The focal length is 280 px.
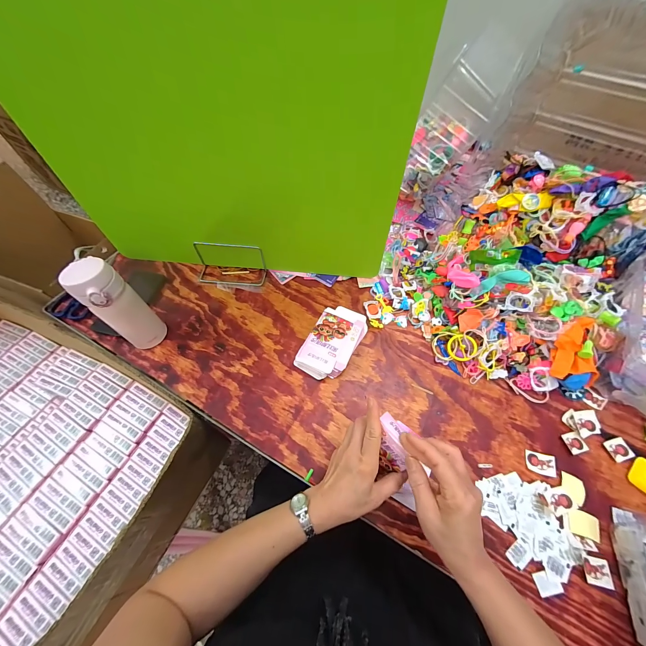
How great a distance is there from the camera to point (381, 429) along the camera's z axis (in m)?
0.36

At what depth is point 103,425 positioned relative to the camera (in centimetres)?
52.6

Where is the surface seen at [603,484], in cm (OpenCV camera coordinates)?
(43.4, 25.0, 43.0)

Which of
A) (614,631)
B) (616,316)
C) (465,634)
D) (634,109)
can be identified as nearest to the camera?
(614,631)

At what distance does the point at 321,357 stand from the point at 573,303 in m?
0.45

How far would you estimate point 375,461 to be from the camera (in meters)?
0.35

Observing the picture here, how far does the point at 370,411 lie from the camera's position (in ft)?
1.16

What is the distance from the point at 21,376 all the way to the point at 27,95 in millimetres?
590

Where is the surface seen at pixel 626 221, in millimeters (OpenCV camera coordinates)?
(533, -178, 491)

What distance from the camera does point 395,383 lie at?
20.21 inches

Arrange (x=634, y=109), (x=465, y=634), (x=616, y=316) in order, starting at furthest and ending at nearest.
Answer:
(x=634, y=109), (x=616, y=316), (x=465, y=634)

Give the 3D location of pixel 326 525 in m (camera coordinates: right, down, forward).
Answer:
(0.005, 0.241, 0.331)

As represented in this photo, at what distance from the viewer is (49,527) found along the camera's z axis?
0.44 metres

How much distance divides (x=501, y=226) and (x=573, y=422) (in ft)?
1.26

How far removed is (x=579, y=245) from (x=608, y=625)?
1.845 feet

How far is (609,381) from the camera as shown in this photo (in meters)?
0.50

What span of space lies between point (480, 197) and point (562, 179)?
132 millimetres

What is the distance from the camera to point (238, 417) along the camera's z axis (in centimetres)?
48.3

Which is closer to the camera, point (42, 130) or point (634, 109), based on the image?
point (42, 130)

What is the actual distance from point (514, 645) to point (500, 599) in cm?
3.3

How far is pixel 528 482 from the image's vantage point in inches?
16.84

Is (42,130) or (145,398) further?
(145,398)

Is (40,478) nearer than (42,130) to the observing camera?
No
